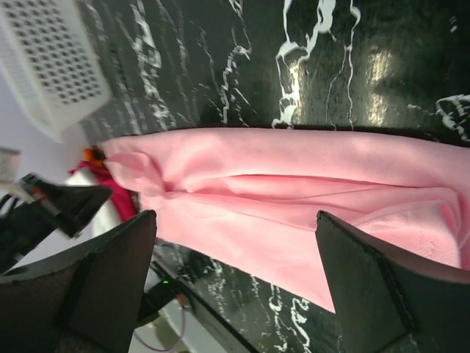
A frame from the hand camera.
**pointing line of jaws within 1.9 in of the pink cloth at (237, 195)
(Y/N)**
N

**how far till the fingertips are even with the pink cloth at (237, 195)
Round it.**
10 cm.

